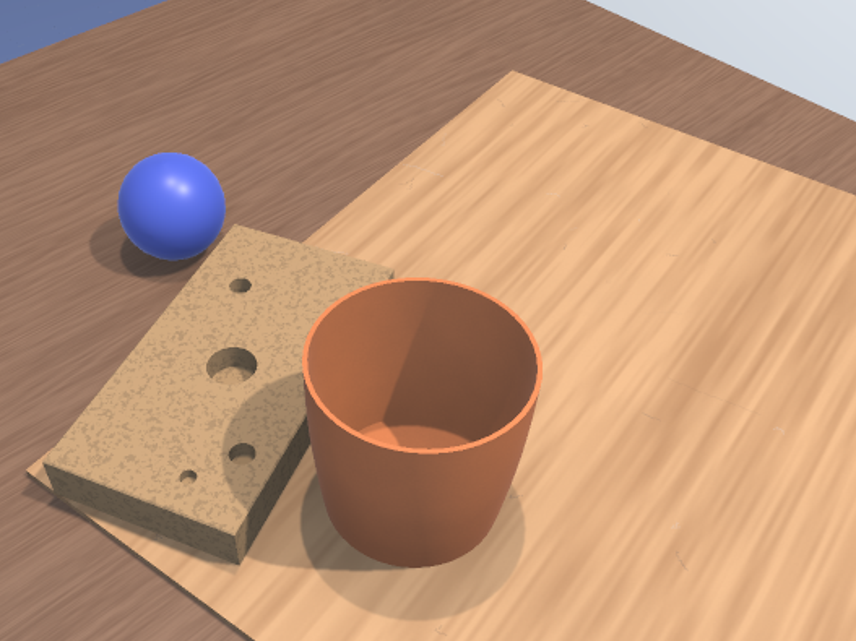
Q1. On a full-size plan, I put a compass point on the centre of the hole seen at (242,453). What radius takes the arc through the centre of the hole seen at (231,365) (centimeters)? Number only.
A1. 3.6

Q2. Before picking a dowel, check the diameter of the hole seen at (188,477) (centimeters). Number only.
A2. 0.5

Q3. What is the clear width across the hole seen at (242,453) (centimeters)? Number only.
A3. 0.8

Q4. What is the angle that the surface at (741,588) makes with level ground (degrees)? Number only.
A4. 0

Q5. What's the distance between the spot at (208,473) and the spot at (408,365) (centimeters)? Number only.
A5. 6.8

